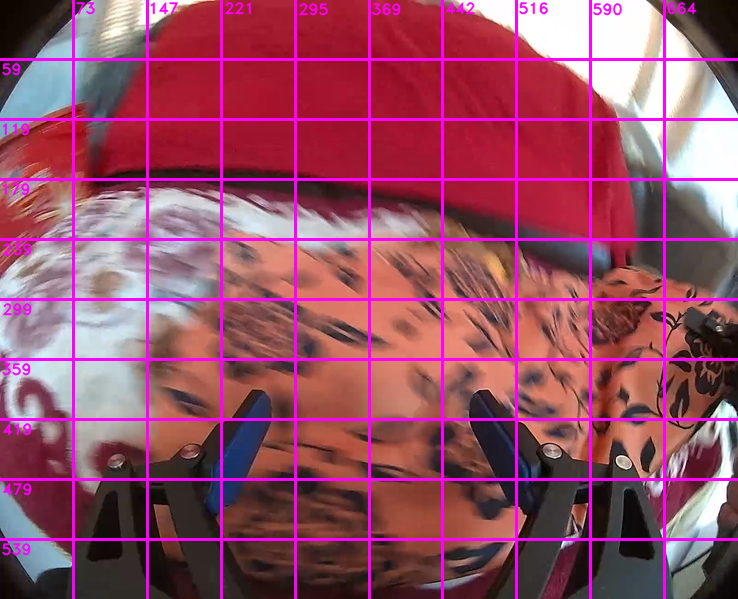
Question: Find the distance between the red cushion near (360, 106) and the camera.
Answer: 36.3cm.

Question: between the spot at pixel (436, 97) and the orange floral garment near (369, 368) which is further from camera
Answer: The spot at pixel (436, 97).

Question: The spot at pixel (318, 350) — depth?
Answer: 15.1cm.

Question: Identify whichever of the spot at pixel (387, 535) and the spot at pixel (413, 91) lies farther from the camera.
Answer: The spot at pixel (413, 91).

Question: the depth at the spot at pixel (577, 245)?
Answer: 41.3cm.

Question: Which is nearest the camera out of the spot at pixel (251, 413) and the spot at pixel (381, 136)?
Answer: The spot at pixel (251, 413).

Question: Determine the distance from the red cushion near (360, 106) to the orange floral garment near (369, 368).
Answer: 41.6cm.

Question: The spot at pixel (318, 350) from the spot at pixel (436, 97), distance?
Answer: 45.7cm.

